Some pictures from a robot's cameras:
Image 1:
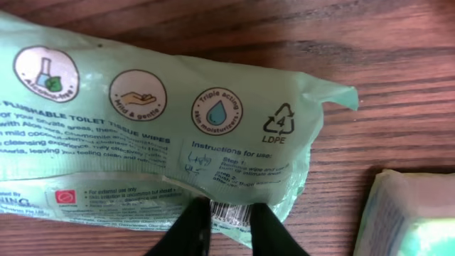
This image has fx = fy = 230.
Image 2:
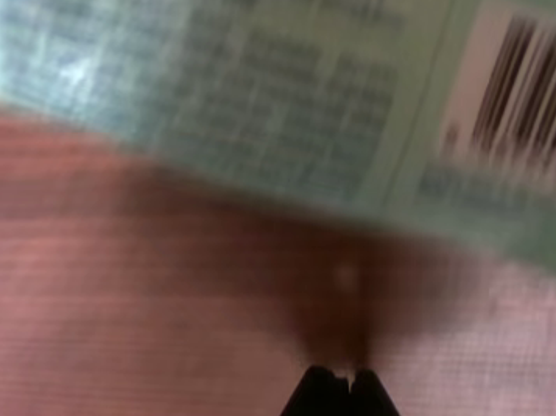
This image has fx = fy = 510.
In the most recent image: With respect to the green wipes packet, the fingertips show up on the left side of the frame.
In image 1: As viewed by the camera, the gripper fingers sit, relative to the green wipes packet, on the right.
